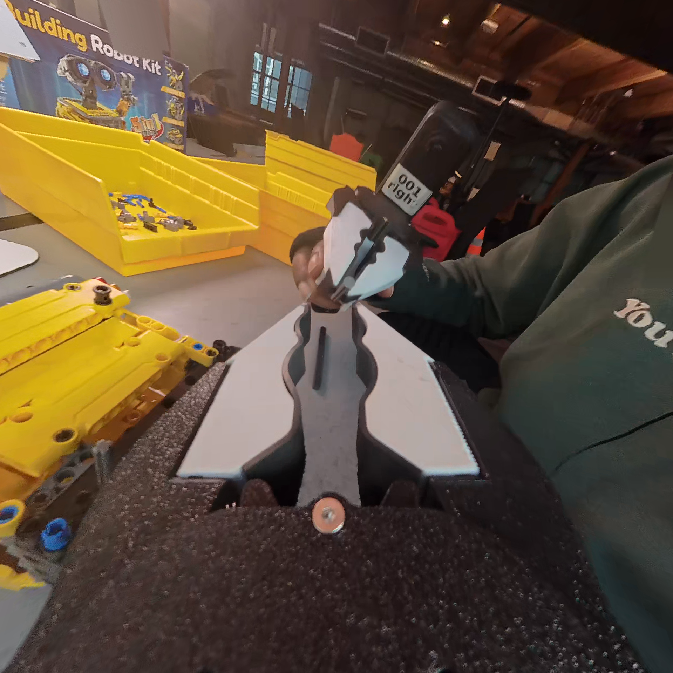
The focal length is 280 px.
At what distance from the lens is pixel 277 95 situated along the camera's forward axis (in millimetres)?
4349

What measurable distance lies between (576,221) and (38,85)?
2.397ft

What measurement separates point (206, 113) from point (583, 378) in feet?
12.438

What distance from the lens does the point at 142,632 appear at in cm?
3.9

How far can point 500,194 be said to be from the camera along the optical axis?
1.147 metres

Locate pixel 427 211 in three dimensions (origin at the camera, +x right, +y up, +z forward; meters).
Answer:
(0.369, 0.508, 1.150)

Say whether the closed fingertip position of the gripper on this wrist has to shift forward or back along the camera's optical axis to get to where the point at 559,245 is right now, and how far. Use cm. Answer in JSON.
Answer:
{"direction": "forward", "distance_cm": 17.5}

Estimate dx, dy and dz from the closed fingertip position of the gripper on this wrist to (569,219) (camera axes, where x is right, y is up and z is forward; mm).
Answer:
(264, 118, 167)

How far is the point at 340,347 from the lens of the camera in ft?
1.117

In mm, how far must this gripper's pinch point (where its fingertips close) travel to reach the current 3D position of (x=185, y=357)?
90

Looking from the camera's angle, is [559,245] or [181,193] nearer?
[559,245]

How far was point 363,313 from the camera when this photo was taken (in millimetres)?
124

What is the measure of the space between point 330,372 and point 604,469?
218mm

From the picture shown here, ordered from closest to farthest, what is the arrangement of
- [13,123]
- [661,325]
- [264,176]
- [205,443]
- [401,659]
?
[401,659]
[205,443]
[661,325]
[13,123]
[264,176]

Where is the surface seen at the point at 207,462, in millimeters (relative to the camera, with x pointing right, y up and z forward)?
(-30, -29, 65)

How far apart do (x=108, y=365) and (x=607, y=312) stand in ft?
1.085

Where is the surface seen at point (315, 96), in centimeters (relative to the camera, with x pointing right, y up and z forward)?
(-34.2, 387.1, 455.6)

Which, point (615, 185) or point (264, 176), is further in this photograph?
point (264, 176)

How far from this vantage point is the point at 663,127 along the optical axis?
4378 millimetres

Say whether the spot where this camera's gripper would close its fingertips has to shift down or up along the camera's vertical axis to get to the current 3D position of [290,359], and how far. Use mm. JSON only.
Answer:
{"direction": "down", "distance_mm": 22}

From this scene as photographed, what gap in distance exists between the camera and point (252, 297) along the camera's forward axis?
373 mm

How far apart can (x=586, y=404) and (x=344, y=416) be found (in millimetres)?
182

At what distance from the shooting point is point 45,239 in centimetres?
33.6

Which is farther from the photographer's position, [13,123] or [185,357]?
[13,123]

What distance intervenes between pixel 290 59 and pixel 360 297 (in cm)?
579.9

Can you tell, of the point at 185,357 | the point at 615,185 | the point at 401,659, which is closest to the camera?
the point at 401,659

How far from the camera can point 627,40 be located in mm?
2653
